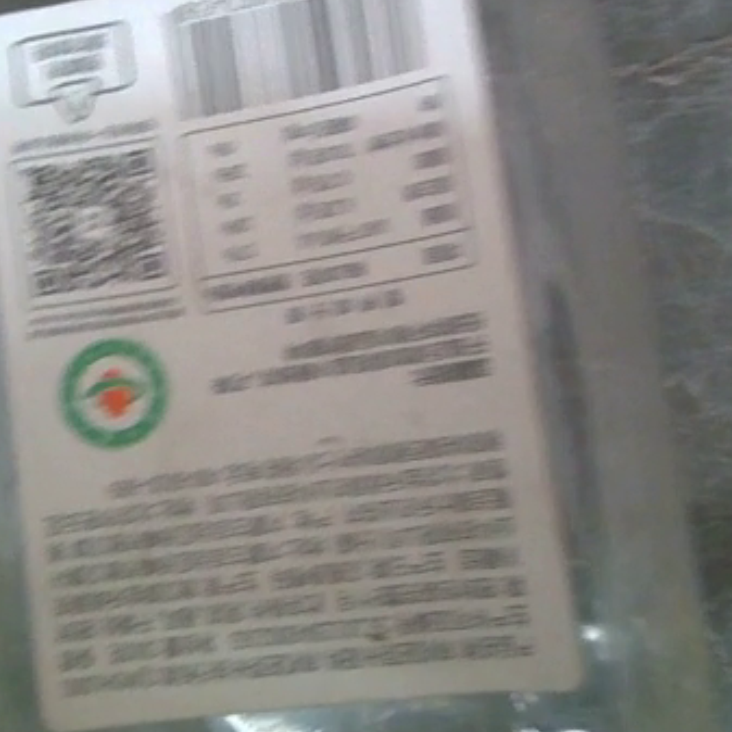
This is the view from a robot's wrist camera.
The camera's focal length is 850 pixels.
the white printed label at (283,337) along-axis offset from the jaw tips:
0.6 inches
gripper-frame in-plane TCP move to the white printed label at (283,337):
left 0.3 inches; up 1.1 inches
